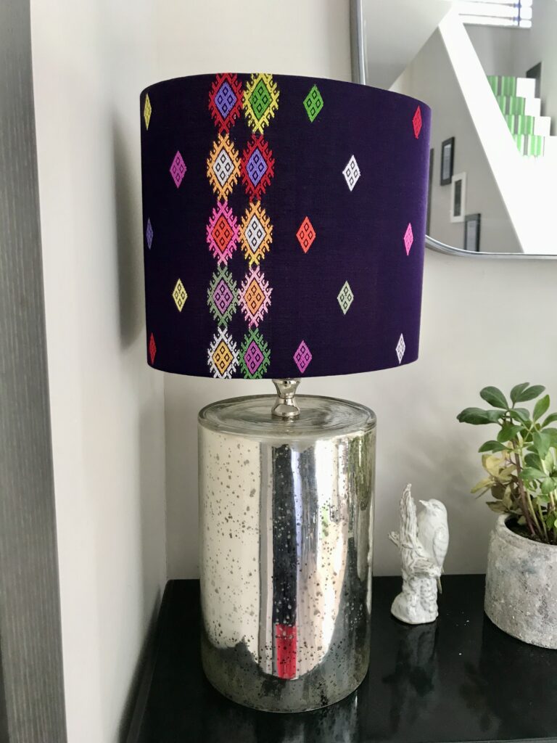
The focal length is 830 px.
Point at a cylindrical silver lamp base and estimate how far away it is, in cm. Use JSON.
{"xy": [286, 549], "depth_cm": 78.6}
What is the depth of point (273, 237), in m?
0.685
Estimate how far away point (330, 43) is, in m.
1.007
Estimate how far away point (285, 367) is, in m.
0.700
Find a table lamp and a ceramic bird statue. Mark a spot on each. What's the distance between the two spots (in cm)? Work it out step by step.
Table lamp: pixel (283, 313), depth ≈ 69.2 cm
Ceramic bird statue: pixel (420, 558), depth ≈ 94.0 cm
Difference in the image plane ≈ 30.2 cm
Depth difference = 94.0 - 69.2 = 24.8 cm
Total distance = √(difference in the image plane² + depth difference²) = √(30.2² + 24.8²) = 39.1 cm
